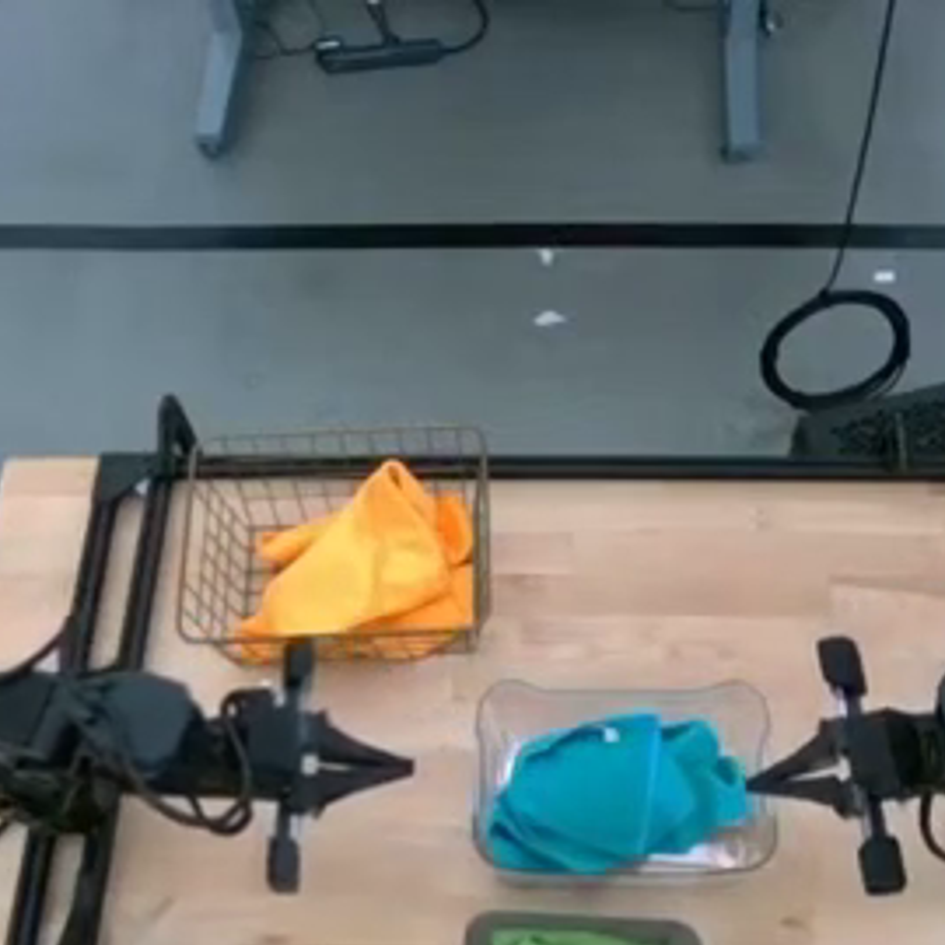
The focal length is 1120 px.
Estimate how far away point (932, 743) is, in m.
0.78
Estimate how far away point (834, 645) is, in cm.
81.9
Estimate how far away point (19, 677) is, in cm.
76.9
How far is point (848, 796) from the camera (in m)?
0.80
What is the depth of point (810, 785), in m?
0.82
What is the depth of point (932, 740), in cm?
78.0
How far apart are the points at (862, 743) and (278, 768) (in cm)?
38.9
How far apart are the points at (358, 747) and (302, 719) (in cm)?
4.7
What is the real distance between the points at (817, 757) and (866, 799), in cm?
4.5
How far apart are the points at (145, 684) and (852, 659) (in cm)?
49.2
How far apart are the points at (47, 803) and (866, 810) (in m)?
0.65
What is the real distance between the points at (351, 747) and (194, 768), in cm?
11.0
